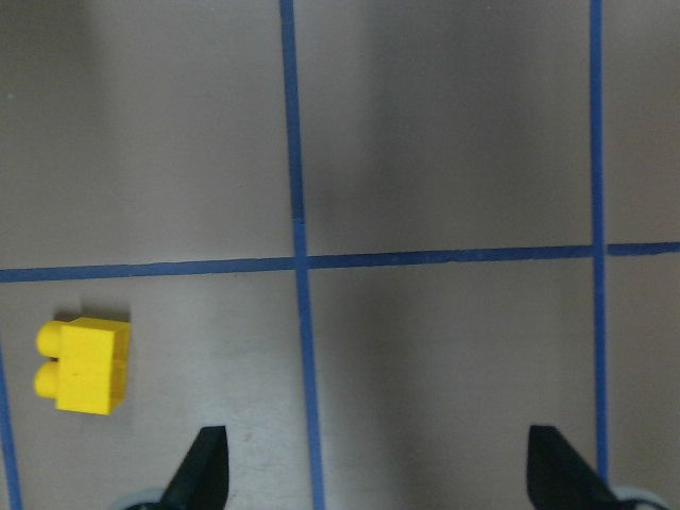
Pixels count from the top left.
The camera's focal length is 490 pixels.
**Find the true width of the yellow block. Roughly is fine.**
60 mm

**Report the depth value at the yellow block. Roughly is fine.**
351 mm

